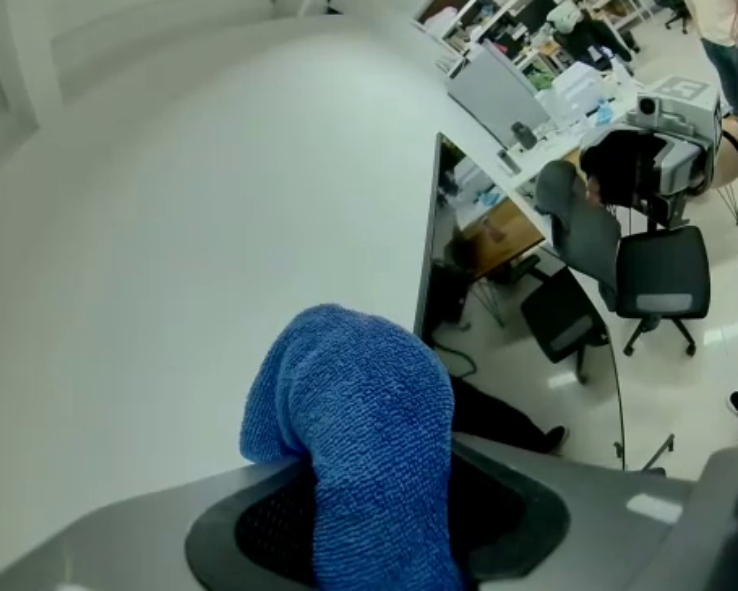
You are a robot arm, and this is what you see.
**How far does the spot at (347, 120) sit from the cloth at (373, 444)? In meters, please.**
Around 1.1m, point to point.

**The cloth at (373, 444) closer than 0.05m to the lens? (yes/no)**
no

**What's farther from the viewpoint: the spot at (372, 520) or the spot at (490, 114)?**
That's the spot at (490, 114).

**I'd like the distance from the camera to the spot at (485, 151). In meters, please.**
The camera is 1.6m from the spot at (485, 151).

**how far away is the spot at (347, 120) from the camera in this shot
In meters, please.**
The spot at (347, 120) sits about 0.9m away.

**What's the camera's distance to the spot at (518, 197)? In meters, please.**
The depth is 1.6m.

